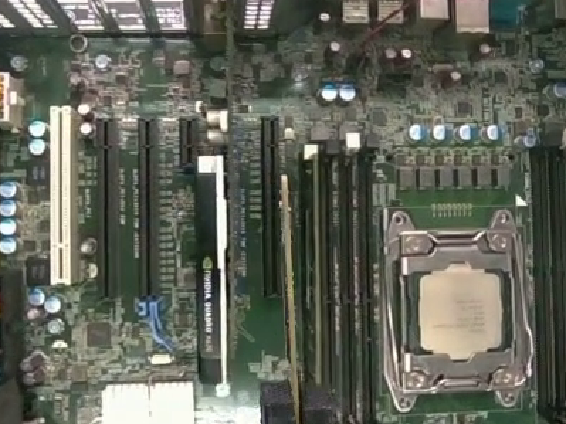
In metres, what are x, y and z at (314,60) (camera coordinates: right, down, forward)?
(0.016, -0.079, 0.291)

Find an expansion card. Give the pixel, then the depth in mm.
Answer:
(212, 268), 216 mm

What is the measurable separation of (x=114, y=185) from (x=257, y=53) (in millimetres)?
99

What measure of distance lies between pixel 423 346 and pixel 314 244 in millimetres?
76

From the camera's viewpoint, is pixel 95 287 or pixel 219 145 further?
pixel 95 287

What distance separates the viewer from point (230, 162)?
8.51 inches

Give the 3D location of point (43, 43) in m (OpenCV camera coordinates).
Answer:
(-0.121, -0.085, 0.275)

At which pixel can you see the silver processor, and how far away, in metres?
[456,312], 0.291 metres

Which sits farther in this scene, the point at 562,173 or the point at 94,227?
the point at 562,173

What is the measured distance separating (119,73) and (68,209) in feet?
0.242

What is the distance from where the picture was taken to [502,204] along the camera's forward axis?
0.301 meters

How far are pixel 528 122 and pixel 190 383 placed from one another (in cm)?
22.2

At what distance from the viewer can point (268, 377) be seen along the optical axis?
288 millimetres

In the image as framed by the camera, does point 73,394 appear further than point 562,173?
No

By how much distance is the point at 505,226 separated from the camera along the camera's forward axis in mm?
300

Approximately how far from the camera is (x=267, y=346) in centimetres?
28.8

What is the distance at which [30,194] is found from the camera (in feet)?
0.894

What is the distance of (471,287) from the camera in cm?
29.3

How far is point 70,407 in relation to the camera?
277 millimetres
